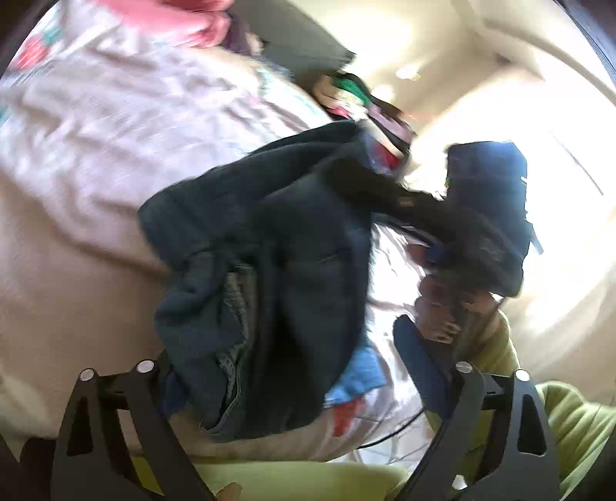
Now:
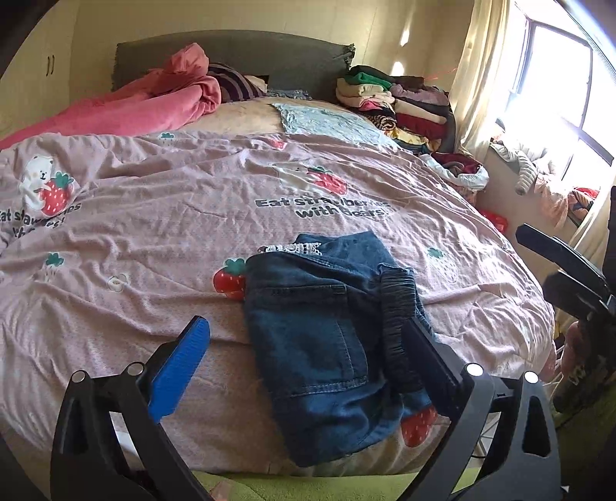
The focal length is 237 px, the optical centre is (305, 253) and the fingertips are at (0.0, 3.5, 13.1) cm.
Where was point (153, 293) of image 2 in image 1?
[94, 190]
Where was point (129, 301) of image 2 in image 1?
[62, 190]
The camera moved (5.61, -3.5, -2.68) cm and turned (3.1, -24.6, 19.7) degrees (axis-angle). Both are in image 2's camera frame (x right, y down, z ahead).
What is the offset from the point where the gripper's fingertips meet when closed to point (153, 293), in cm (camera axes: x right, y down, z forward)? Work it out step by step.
In image 1: (94, 190)
Lens distortion: too large to triangulate
Depth by eye ≈ 20.2 cm
Right of the camera ≈ -15.5 cm
Down from the camera ≈ 4.1 cm
Offset = (right, down, depth) − fingertips = (-15.5, 4.1, 20.2) − (0.0, 3.5, 13.1) = (-15.5, 0.6, 7.1) cm
Would closing now pinch that exact spot? no
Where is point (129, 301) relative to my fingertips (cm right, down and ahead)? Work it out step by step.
In image 1: (62, 190)
Lens distortion: too large to triangulate
Depth by eye ≈ 18.9 cm
Right of the camera ≈ -18.0 cm
Down from the camera ≈ 4.9 cm
Offset = (right, down, depth) − fingertips = (-18.0, 4.9, 18.9) − (0.0, 3.5, 13.1) = (-18.0, 1.4, 5.8) cm
Would closing now pinch that exact spot? no
